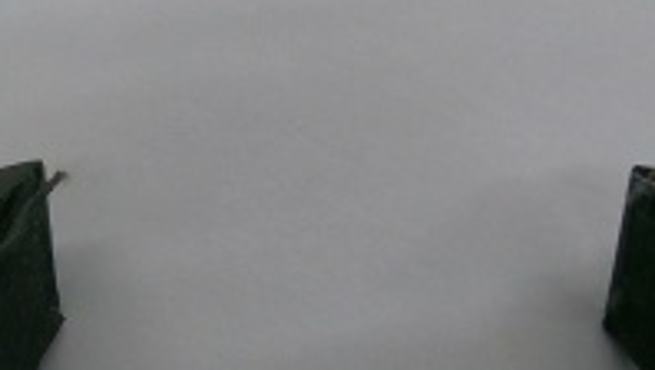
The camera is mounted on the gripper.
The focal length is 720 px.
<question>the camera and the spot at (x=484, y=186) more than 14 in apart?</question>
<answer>nope</answer>
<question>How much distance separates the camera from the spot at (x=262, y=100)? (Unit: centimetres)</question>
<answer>15.1 cm</answer>
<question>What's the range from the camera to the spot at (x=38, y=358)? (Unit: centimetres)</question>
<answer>9.7 cm</answer>
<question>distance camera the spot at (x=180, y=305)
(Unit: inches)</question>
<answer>5.2 in</answer>
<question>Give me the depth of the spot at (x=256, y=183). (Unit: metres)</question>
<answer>0.144 m</answer>
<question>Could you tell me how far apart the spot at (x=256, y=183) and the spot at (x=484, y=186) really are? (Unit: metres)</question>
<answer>0.046 m</answer>
